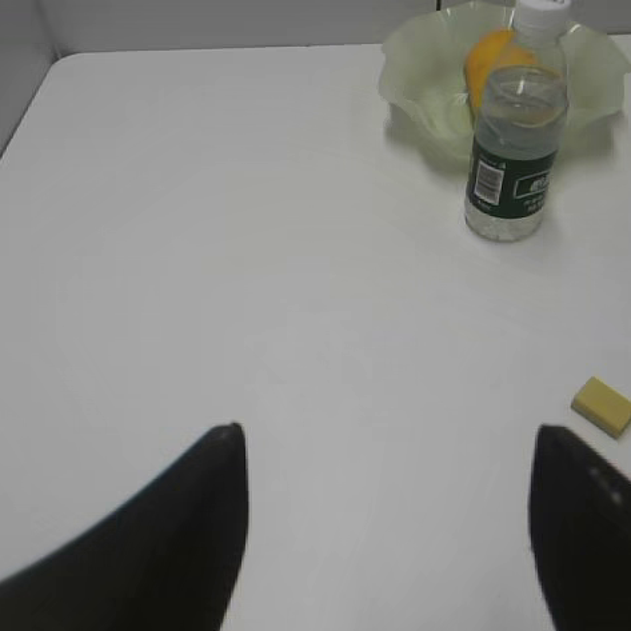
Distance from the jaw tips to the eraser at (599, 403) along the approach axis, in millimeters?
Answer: Roughly 236 mm ahead of the tips.
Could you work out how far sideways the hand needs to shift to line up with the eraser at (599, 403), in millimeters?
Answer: Roughly 127 mm right.
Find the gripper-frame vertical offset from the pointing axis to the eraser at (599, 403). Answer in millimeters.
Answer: You'd move 118 mm down.
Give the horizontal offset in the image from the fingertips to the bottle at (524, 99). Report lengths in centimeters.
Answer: That's 8.9 cm right.
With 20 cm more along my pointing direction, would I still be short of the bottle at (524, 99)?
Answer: yes
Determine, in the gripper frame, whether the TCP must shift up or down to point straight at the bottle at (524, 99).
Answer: The gripper should go up.
